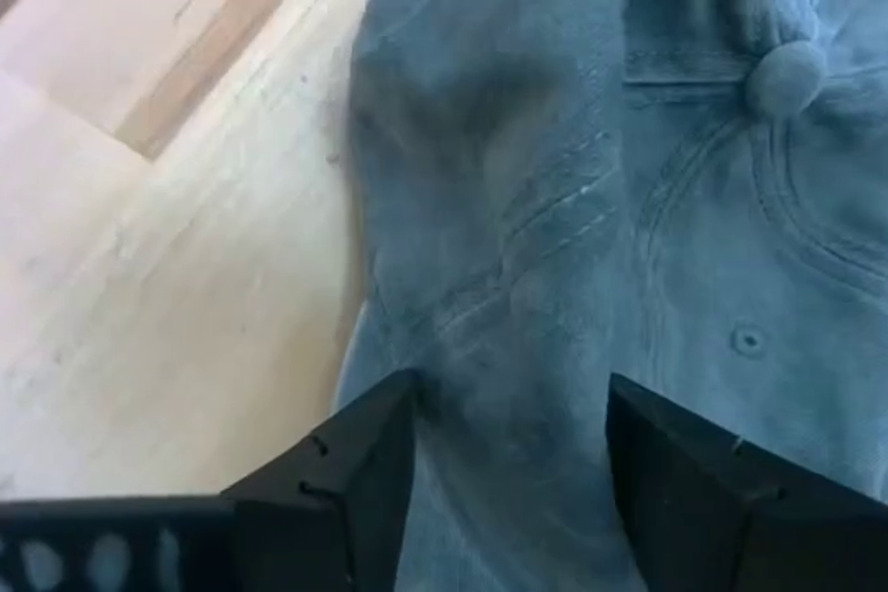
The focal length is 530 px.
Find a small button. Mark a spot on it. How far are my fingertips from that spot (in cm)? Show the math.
Where the fingertips would meet: at (511, 394), depth ≈ 11.0 cm
Small button: at (783, 83), depth ≈ 11.1 cm
Ahead = object depth - fingertip depth = 11.1 - 11.0 = 0.1 cm
Right of the fingertips ≈ 5.7 cm
Down from the fingertips ≈ -6.5 cm
Straight-line distance = √(ahead² + right² + down²) = √(0.1² + 5.7² + (-6.5)²) = 8.6 cm
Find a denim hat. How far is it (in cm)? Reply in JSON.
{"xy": [671, 178], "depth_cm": 12.6}
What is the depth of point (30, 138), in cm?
12.3
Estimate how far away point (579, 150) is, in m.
0.089
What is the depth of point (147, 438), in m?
0.127
